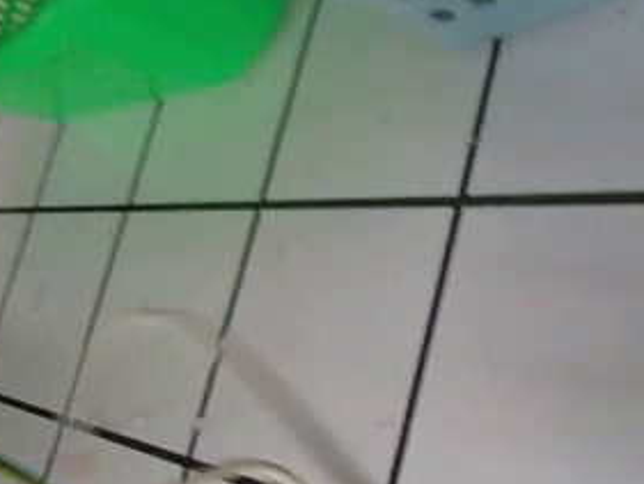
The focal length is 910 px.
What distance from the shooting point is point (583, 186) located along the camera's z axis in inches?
9.68

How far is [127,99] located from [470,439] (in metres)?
0.262

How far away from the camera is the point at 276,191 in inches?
13.66

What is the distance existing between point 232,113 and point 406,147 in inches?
4.33

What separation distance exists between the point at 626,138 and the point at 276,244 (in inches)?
5.51

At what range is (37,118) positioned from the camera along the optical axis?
498 millimetres

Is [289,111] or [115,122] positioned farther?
[115,122]

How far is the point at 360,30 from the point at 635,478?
0.653 feet

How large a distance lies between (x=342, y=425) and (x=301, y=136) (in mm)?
118

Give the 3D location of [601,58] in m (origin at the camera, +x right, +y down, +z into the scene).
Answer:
(0.080, -0.052, 0.256)

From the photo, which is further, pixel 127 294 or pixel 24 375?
pixel 24 375

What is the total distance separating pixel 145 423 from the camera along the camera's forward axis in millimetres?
359

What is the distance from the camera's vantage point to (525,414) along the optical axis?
0.235 meters

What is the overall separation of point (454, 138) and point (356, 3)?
9.0 cm

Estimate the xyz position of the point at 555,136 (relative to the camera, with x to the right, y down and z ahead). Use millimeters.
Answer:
(68, -30, 259)

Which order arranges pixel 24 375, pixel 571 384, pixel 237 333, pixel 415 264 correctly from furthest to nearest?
pixel 24 375 > pixel 237 333 > pixel 415 264 > pixel 571 384

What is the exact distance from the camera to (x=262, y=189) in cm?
35.5

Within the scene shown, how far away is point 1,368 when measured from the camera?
0.467 m

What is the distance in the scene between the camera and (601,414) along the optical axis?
219mm

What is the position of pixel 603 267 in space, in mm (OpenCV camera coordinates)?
(74, 7, 233)

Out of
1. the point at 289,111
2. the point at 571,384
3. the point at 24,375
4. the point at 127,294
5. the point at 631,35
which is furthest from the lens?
the point at 24,375

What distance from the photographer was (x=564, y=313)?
9.32 inches

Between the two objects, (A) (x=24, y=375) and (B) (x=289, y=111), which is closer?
(B) (x=289, y=111)
